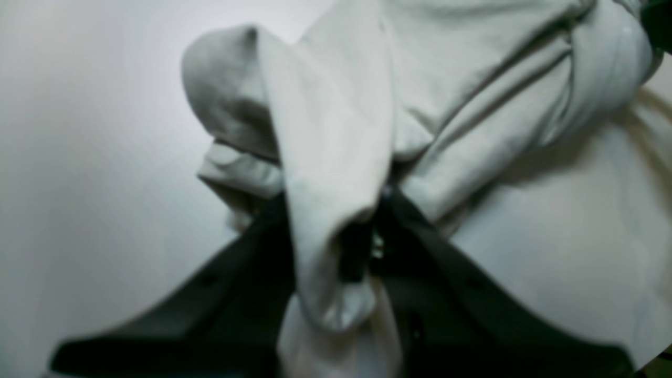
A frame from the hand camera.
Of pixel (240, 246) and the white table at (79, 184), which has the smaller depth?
Pixel (240, 246)

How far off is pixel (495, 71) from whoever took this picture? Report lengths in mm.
121 millimetres

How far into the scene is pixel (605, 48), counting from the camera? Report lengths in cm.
12.7 centimetres

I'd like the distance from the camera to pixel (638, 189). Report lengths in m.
0.186 metres

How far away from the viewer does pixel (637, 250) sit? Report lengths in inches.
7.1 inches

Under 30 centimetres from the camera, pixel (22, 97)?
Yep

